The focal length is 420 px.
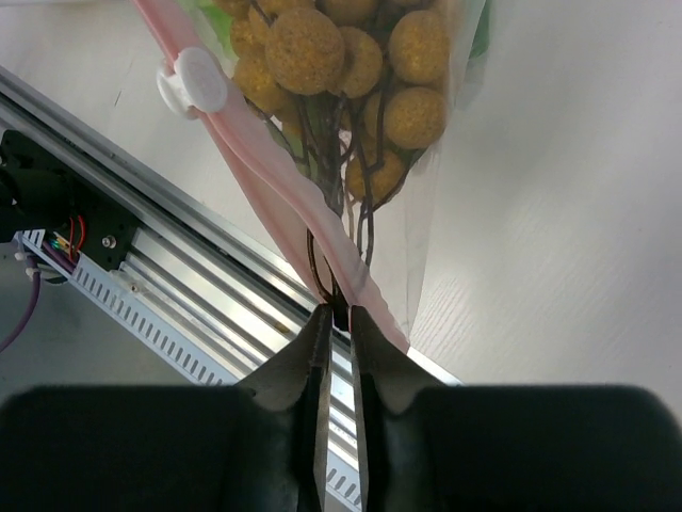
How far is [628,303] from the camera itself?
30.1 cm

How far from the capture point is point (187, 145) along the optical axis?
39.9cm

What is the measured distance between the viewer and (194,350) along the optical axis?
1.419 ft

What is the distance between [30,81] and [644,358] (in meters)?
0.641

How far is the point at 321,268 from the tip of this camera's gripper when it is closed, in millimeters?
19

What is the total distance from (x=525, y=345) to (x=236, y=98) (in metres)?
0.299

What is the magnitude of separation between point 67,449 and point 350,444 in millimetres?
393

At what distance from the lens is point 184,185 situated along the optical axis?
16.01 inches

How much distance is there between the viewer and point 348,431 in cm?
38.8

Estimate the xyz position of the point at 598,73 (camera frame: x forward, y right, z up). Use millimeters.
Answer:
(286, 176, 130)

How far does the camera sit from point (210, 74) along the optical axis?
0.103m

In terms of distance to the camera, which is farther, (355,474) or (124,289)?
(124,289)

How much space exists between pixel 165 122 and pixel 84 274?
0.202 meters

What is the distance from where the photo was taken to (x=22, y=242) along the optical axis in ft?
1.605

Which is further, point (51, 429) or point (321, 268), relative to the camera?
point (321, 268)

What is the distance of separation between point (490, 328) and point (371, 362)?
267mm

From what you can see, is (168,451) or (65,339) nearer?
(168,451)

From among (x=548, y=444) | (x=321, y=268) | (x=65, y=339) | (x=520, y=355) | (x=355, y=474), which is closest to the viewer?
(x=548, y=444)

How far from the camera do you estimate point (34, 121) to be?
1.526 ft

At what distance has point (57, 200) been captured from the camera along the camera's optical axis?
42.3cm

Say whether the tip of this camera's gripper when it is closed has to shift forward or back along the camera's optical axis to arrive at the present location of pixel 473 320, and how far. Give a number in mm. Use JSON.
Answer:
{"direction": "forward", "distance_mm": 189}

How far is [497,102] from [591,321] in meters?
0.178

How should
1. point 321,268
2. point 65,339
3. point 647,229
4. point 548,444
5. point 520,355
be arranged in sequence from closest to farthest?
point 548,444, point 321,268, point 647,229, point 520,355, point 65,339

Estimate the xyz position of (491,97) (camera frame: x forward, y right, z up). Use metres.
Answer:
(0.310, 0.109, 0.122)

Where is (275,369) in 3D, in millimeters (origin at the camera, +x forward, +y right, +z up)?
(89, -15, -23)

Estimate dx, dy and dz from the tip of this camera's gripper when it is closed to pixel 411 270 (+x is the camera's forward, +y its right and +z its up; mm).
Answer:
(198, 57, 11)

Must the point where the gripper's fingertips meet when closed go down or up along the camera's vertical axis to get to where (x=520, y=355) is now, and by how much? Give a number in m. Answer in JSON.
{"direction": "down", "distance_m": 0.056}
